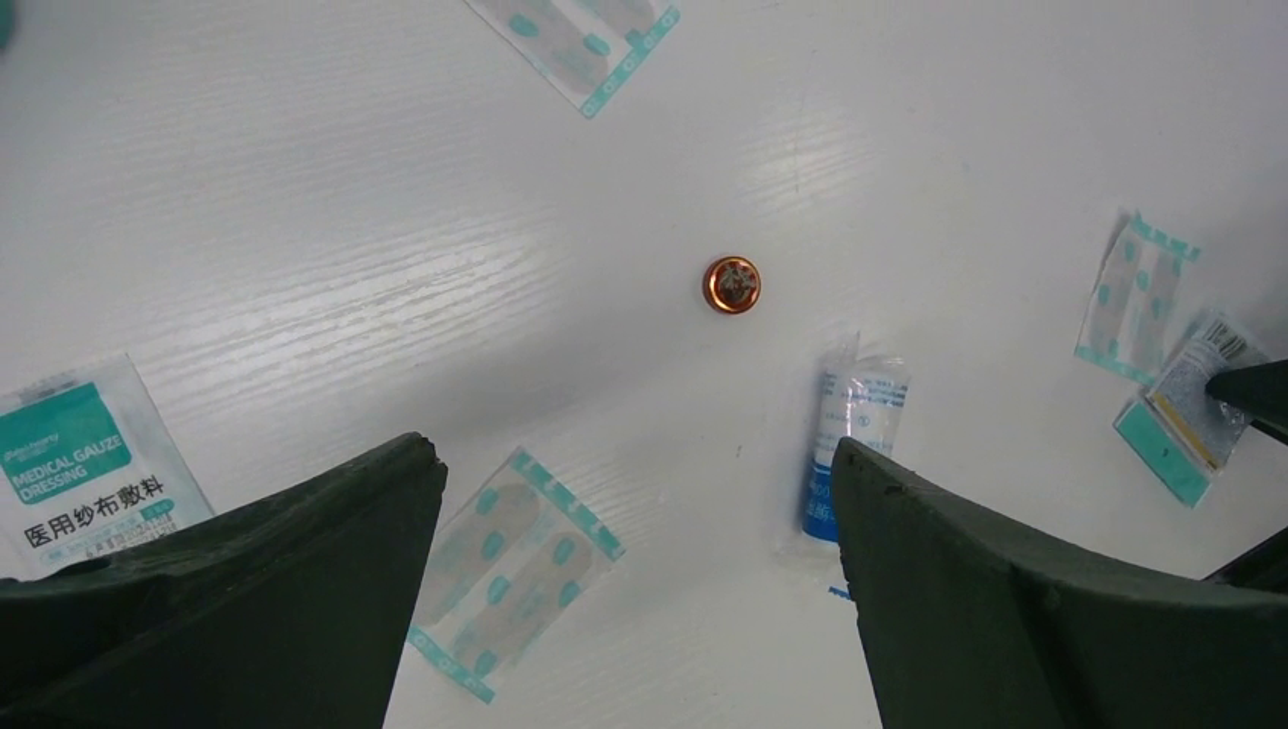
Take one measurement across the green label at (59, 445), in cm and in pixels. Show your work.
Physical size: about 3.2 cm
Endpoints: (42, 401), (76, 486)
Size in pixels = sqrt((76 - 42)^2 + (486 - 401)^2) = 92 px
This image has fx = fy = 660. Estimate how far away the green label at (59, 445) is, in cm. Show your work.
Distance from the camera = focal length * physical size / size in pixels = 660 * 3.2 / 92 = 23.0 cm
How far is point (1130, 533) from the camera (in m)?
0.38
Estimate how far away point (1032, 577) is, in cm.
7.1
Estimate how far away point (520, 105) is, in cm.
27.2
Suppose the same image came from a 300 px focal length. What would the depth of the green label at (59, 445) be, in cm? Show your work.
Distance from the camera = focal length * physical size / size in pixels = 300 * 3.2 / 92 = 10.4 cm
